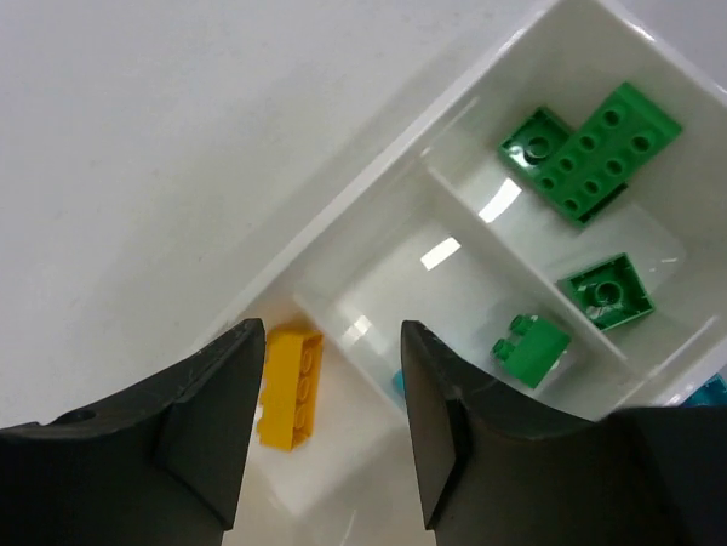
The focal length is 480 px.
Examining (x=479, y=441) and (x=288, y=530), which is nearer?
(x=479, y=441)

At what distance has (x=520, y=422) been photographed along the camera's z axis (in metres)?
0.069

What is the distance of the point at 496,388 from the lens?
0.090 m

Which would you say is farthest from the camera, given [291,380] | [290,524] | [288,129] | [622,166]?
[288,129]

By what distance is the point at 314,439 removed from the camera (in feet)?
0.936

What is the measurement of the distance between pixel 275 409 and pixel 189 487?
17.9 centimetres

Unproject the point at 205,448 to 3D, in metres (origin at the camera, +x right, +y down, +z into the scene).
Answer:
(-0.031, 0.034, 0.092)

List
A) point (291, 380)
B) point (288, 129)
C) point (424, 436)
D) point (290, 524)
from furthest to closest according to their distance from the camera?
point (288, 129), point (290, 524), point (291, 380), point (424, 436)

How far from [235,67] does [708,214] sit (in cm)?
28.8

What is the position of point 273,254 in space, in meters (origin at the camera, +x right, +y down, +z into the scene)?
(-0.058, -0.012, 0.302)

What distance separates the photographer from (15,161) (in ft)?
1.132

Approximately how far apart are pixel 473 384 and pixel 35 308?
1.148 feet

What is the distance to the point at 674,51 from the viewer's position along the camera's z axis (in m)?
0.180

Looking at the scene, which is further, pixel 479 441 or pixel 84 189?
pixel 84 189

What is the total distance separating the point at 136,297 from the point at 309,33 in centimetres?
21.1

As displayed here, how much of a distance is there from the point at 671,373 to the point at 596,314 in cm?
6.6

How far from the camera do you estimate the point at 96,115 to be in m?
0.336

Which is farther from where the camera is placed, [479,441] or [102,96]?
[102,96]

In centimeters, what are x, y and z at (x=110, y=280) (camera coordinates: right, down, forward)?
(-17.4, 0.5, 32.2)

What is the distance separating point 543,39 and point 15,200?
364mm

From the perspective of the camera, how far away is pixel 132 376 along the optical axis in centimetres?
31.3

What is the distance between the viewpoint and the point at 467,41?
291mm

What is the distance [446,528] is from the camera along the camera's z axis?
88 mm
